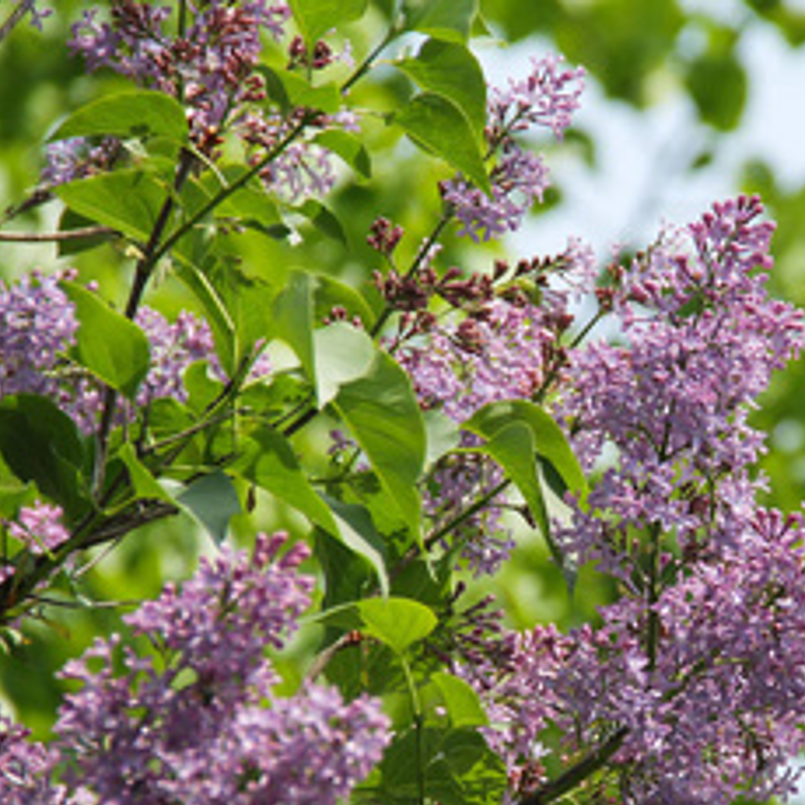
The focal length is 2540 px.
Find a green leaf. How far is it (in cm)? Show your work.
Position in the image: (386, 432)
Endpoints: (372, 351), (418, 537)
Apparent size = √((418 - 372)² + (537 - 351)²) = 192 px
Physical size ≈ 5.5 cm
Depth = focal length × physical size / apparent size = 2540 × 5.5 / 192 = 72.8 cm
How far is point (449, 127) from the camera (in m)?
0.812
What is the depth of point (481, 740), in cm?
80.5
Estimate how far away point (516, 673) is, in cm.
84.0
